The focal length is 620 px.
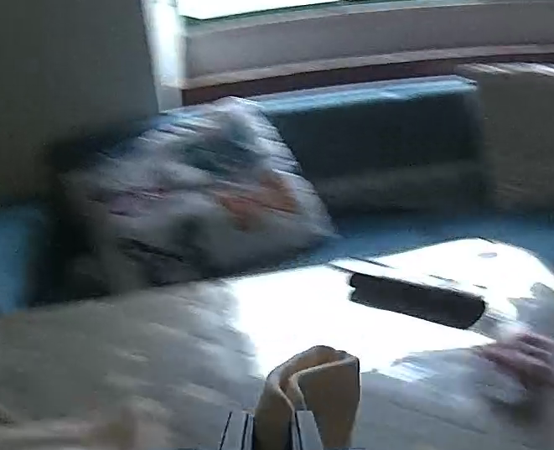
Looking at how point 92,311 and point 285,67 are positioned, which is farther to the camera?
point 285,67

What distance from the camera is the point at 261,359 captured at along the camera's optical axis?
1.665 ft

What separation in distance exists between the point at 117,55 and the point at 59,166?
1.390 feet

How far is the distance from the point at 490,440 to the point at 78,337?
411 millimetres

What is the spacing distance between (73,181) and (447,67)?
1.470m

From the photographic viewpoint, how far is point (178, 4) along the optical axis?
2.679 meters

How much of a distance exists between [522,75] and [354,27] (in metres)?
0.933

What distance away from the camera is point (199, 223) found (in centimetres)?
162.5

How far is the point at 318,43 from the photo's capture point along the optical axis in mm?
2589

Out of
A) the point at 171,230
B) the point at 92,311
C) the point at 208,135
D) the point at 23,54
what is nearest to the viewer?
the point at 92,311

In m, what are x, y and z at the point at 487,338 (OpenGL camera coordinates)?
(0.173, -0.091, -0.485)

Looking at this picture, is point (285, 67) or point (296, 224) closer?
point (296, 224)

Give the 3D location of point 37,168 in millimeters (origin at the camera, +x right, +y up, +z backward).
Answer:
(-846, 212, -2094)

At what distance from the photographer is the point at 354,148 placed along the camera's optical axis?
1950 mm

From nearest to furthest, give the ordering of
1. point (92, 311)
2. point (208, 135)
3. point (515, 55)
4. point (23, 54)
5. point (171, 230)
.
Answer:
point (92, 311), point (171, 230), point (208, 135), point (23, 54), point (515, 55)

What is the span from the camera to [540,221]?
1701 millimetres

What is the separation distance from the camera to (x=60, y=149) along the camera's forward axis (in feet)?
6.477

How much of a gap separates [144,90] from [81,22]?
12.99 inches

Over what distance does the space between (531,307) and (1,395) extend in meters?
0.478

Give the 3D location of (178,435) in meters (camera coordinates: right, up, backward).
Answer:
(-0.069, -0.147, -0.418)

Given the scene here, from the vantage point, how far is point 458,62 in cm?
233.1

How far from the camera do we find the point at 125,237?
1599 millimetres
